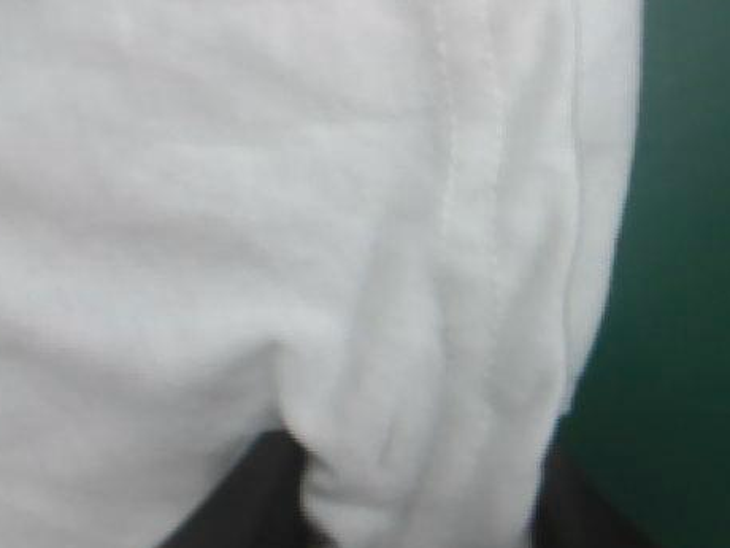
What's the length of the vector from pixel (594,32) to pixel (338,264), in m?
0.045 meters

How far does pixel (84,43) sit from pixel (197,316), in m?
0.038 meters

What's the depth of pixel (200,159) in this frame, in m?
0.105 meters

Between pixel (200,159) and pixel (529,262), what's the distance, in m?
0.046 meters

what is distance of pixel (84,43) to the camera
Report lengths in m.
0.105 meters

